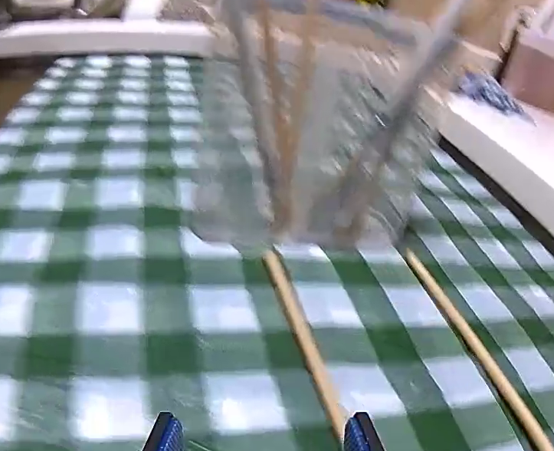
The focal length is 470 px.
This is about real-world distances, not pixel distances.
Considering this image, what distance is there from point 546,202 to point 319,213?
0.768ft

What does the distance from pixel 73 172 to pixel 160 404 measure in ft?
0.729

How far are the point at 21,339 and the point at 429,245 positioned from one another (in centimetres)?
27.5

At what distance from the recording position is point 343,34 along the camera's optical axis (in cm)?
23.0

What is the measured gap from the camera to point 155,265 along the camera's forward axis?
257 mm

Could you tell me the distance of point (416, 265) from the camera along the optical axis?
30.9 cm

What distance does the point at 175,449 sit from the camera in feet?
0.352

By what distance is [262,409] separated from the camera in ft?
0.616

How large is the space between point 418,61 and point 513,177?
233 millimetres

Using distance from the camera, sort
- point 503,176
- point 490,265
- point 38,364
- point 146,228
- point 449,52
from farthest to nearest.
point 503,176 → point 490,265 → point 146,228 → point 449,52 → point 38,364

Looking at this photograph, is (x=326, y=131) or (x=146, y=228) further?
(x=146, y=228)

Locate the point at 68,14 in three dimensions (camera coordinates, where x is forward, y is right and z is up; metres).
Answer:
(0.932, -0.464, 0.503)

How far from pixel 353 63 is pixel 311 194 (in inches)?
3.29

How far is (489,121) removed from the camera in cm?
52.7

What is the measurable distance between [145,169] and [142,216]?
0.073 metres

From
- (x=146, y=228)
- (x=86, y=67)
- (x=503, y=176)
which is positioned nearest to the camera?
(x=146, y=228)

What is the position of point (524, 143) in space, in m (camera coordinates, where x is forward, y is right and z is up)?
(0.483, 0.281, 0.103)

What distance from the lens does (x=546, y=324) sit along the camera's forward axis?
0.922 feet

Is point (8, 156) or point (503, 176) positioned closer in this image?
point (8, 156)

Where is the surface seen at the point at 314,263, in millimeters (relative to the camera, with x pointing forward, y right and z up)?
(287, 23, -23)

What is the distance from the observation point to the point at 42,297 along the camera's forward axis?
0.218 meters

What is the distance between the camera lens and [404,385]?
0.704 ft

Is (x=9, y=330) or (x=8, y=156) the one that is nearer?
(x=9, y=330)
